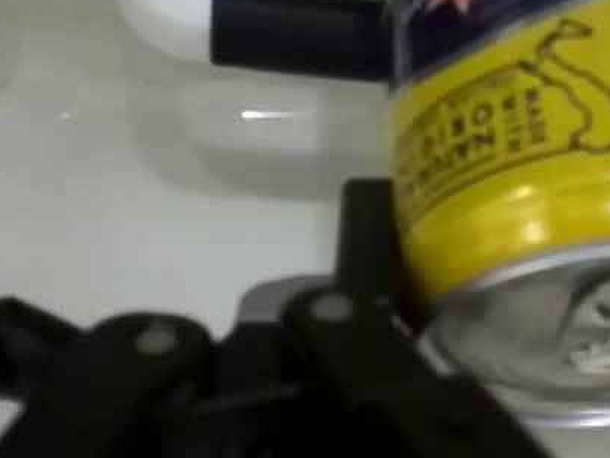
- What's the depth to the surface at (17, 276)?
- 30.4 cm
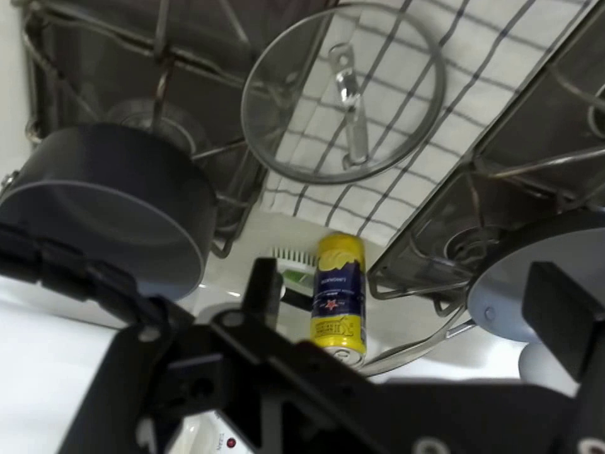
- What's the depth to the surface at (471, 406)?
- 8.8 cm
